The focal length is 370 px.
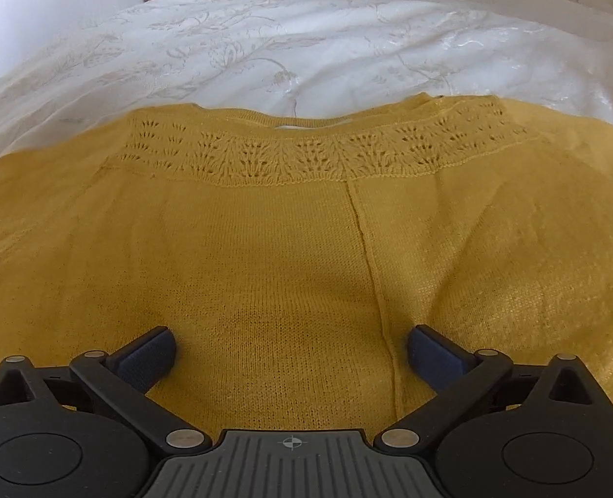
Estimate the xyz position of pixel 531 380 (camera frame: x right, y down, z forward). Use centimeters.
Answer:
(6.1, 3.5, 8.1)

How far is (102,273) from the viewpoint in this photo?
14.0 cm

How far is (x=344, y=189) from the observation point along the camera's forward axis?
17.0 cm

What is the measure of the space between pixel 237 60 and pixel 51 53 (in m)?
0.421

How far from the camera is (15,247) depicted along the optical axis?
0.493ft

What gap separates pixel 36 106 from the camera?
11.66 inches

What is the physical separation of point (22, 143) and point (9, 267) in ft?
0.544

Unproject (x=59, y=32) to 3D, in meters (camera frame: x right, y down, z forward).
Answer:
(-0.906, -0.810, 0.942)

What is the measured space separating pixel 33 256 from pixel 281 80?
22.5 cm

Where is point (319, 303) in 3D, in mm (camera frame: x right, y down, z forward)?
(5, 20, 131)

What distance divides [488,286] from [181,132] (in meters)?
0.203

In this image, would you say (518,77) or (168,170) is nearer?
(168,170)

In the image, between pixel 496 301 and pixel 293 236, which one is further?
pixel 293 236

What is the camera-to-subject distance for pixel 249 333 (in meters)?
0.125

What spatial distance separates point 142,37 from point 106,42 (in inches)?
2.94

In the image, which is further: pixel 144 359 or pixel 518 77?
pixel 518 77

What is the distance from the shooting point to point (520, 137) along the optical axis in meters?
0.201

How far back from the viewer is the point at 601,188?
16.4cm

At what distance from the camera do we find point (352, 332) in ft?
0.406

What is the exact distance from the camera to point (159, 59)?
0.339 meters

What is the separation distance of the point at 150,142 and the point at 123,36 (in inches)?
15.33

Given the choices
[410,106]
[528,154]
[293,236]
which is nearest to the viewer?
[293,236]

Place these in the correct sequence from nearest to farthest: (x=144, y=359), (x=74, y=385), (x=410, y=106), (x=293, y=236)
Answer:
1. (x=74, y=385)
2. (x=144, y=359)
3. (x=293, y=236)
4. (x=410, y=106)
